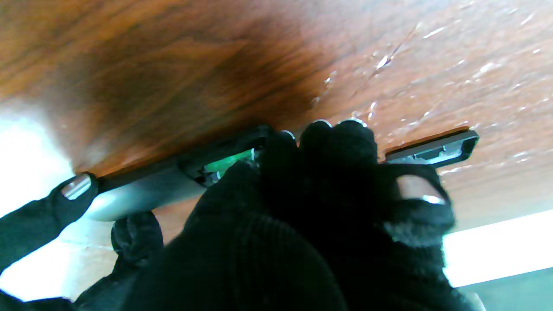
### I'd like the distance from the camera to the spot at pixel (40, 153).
5 inches.

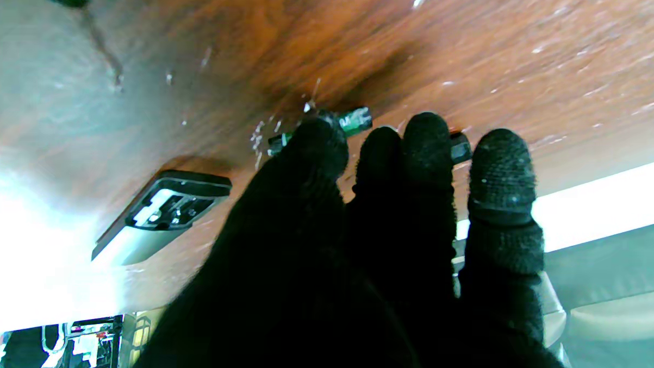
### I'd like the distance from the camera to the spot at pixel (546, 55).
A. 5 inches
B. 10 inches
A.

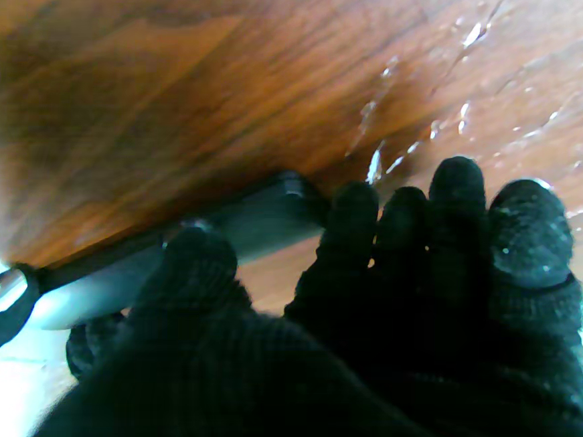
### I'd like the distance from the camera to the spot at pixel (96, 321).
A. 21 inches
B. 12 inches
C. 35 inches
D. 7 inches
D.

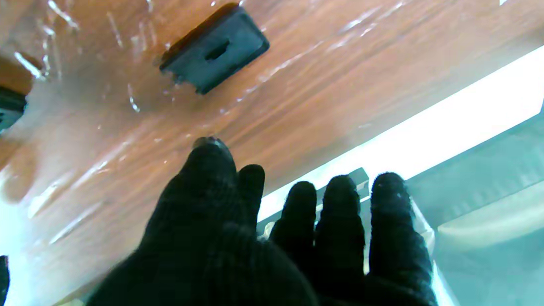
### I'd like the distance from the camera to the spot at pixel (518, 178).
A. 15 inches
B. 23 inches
A.

